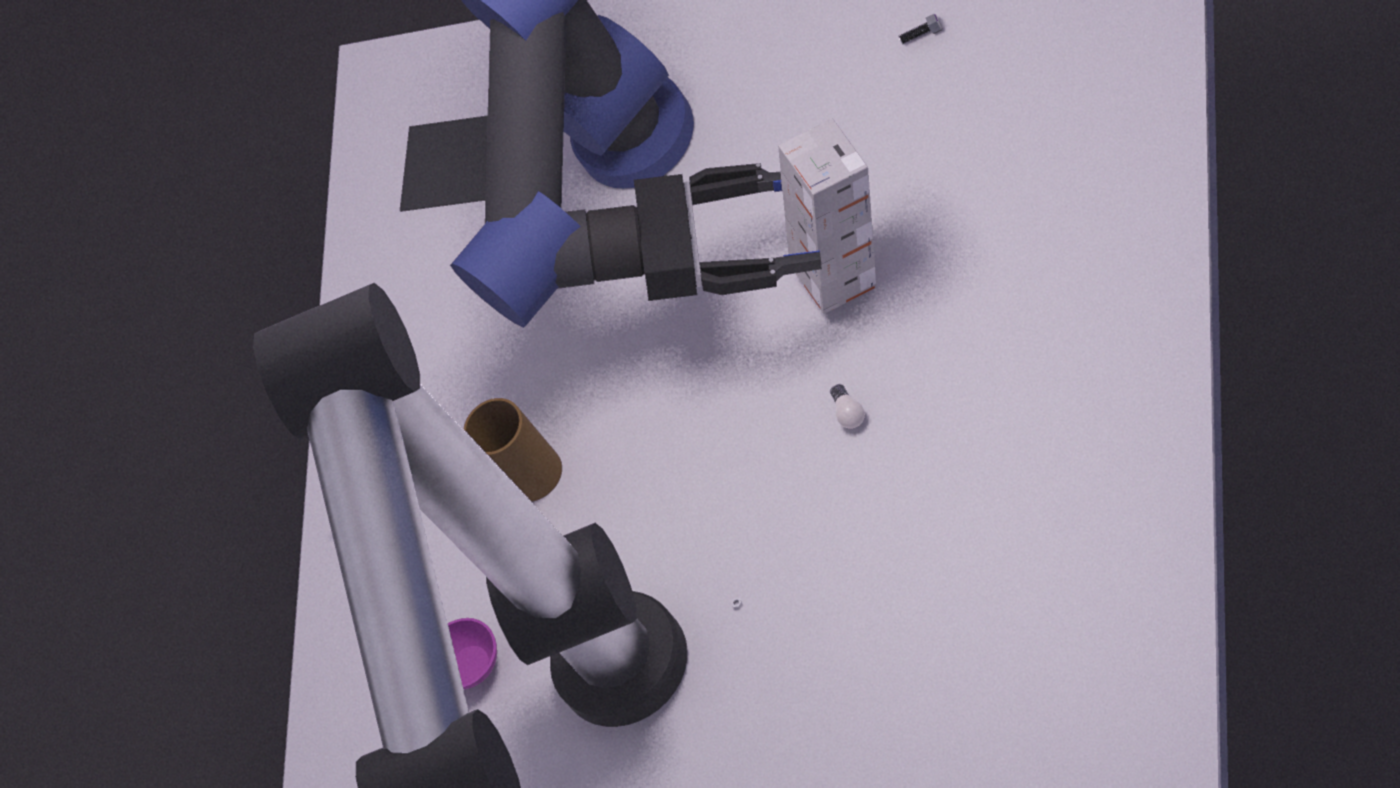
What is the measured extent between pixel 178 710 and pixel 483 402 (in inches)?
40.75

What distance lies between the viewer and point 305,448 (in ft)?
20.927

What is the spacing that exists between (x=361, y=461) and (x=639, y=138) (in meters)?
0.998

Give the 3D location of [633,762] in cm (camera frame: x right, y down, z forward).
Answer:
(-6.7, 37.2, 525.0)

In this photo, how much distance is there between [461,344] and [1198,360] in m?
0.830

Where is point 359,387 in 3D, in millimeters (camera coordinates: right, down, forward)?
(-305, -6, 4658)

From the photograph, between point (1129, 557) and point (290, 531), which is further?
point (290, 531)

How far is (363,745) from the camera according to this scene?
5.378 m

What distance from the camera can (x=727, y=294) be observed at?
5299 millimetres

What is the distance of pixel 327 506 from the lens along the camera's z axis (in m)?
4.668

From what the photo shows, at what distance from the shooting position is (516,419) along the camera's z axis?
541.6 centimetres

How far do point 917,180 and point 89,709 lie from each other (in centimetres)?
142.9

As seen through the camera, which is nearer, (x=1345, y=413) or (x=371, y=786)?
(x=371, y=786)

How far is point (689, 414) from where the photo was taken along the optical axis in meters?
5.422

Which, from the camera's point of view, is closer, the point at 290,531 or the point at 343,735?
the point at 343,735

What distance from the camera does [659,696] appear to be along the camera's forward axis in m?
5.250

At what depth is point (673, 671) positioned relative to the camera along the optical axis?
5.251 m
